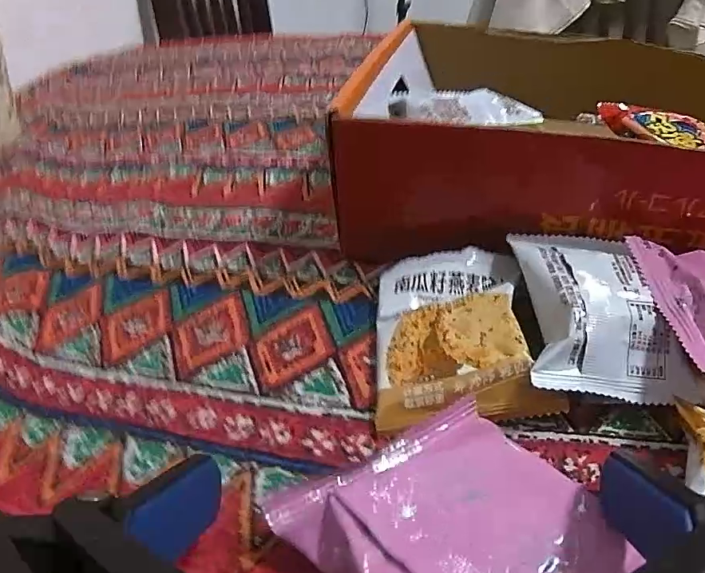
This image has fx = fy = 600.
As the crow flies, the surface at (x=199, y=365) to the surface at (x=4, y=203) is 0.229 m.
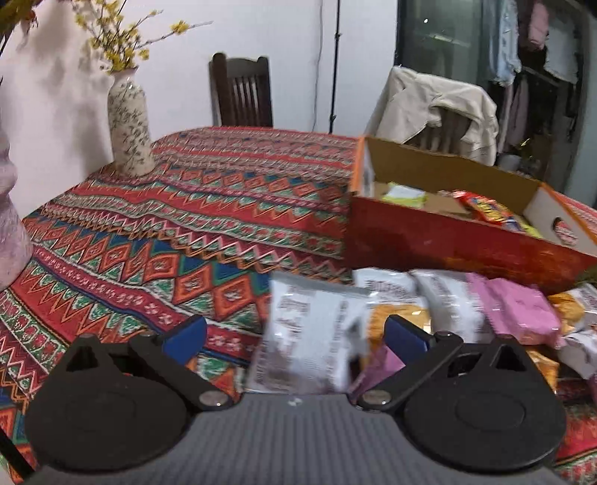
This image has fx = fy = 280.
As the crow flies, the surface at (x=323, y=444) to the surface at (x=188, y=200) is 0.347 m.
